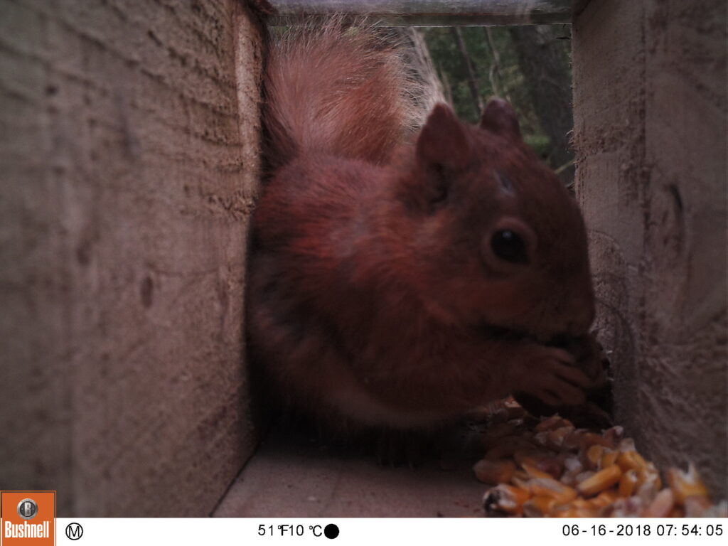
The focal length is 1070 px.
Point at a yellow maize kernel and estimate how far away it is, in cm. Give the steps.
Pixel: (552, 489)
Edge pixels: (527, 483), (576, 496)
Size in pixels = sqrt((576 - 527)**2 + (496 - 483)**2) = 51 px
Actual size ~ 1.4 cm
Depth = focal length * actual size / size in pixels = 1070 * 1.4 / 51 = 29.4 cm
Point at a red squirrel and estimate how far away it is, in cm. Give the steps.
Pixel: (404, 246)
Edge pixels: (282, 39), (495, 397)
Size in pixels = sqrt((495 - 282)**2 + (397 - 39)**2) = 417 px
Actual size ~ 12.7 cm
Depth = focal length * actual size / size in pixels = 1070 * 12.7 / 417 = 32.6 cm
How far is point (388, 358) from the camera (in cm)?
32.5
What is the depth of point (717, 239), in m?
0.264
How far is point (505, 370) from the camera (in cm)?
32.4
